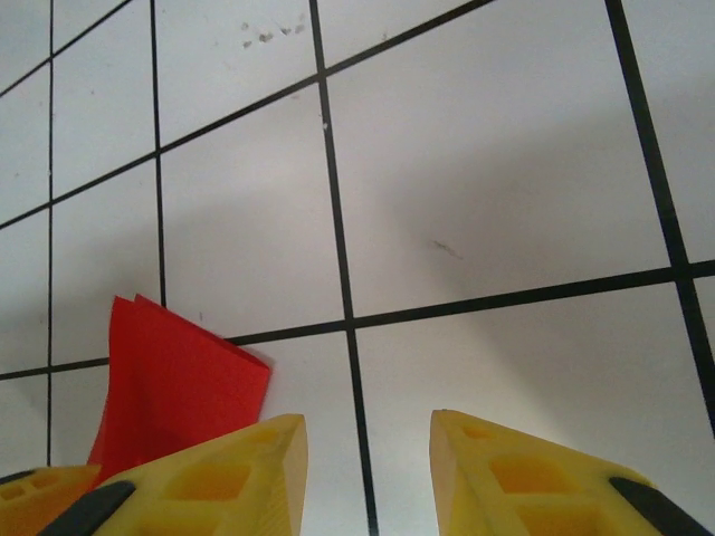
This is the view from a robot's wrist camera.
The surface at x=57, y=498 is 3.1 cm above the table.
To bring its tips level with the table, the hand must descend 5.4 cm.
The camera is 14.0 cm above the table.
